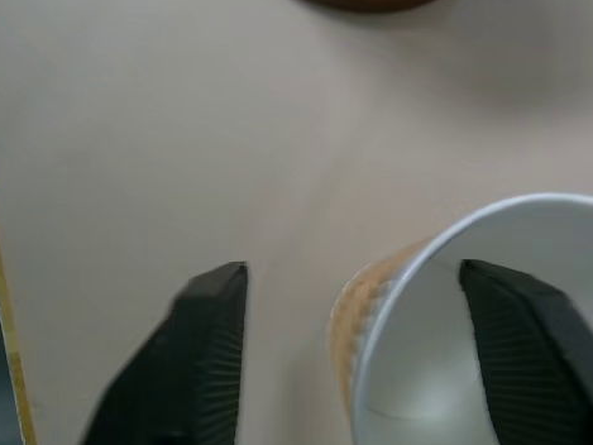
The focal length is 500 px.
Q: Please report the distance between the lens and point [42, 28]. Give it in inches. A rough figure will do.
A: The distance between the lens and point [42, 28] is 6 inches.
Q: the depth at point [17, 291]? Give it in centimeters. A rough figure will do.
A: Point [17, 291] is at a depth of 15 centimeters.
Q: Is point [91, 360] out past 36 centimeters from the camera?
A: No.
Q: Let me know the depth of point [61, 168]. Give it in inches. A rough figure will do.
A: Point [61, 168] has a depth from the camera of 6 inches.
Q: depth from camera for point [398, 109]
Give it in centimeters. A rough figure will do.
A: Looking through the camera, point [398, 109] is about 17 centimeters away.
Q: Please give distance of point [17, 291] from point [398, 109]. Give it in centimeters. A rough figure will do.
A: The 3D distance between point [17, 291] and point [398, 109] comes to 14 centimeters.
